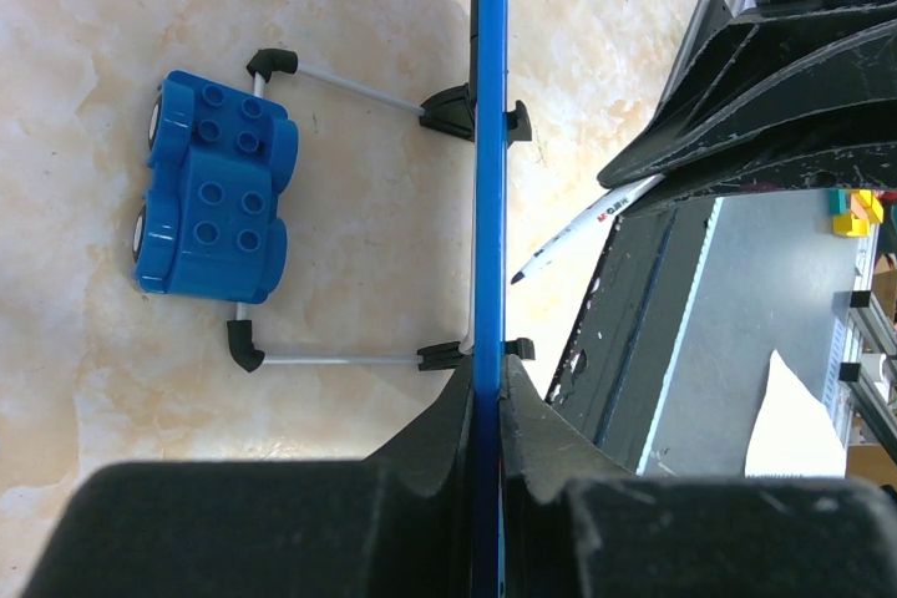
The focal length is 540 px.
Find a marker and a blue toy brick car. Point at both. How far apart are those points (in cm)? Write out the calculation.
Marker: pixel (614, 202), depth ≈ 22.3 cm
Blue toy brick car: pixel (222, 136), depth ≈ 22.9 cm
Difference in the image plane ≈ 16.9 cm
Depth difference = 22.9 - 22.3 = 0.6 cm
Straight-line distance = √(difference in the image plane² + depth difference²) = √(16.9² + 0.6²) = 16.9 cm
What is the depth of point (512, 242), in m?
0.372
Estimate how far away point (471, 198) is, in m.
0.349
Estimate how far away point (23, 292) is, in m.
0.204
